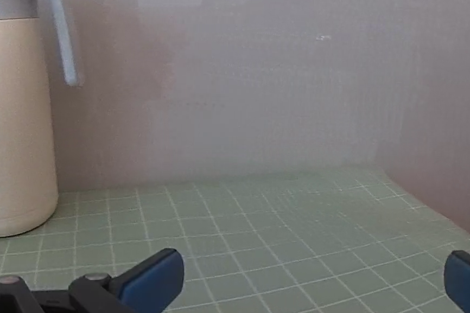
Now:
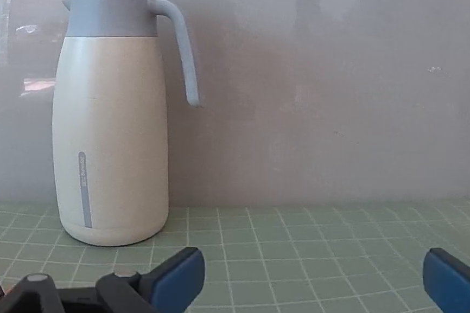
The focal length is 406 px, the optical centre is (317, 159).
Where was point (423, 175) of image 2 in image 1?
[316, 145]
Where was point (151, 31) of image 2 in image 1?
[31, 13]
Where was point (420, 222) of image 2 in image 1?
[313, 193]
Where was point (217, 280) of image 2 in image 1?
[104, 264]
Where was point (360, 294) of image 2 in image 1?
[246, 270]
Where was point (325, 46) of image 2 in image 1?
[210, 18]
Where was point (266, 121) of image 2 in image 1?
[151, 97]
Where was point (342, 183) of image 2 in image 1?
[232, 157]
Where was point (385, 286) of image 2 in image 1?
[273, 260]
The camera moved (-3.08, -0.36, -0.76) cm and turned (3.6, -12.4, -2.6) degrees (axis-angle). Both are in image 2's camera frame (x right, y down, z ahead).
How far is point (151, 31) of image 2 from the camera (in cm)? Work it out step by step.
Same point in image 1: (31, 13)
Lens distortion: too large to triangulate
Estimated depth ≈ 35.3 cm
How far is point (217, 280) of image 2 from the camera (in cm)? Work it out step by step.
Same point in image 1: (104, 264)
Lens distortion: too large to triangulate
Estimated depth ≈ 34.3 cm
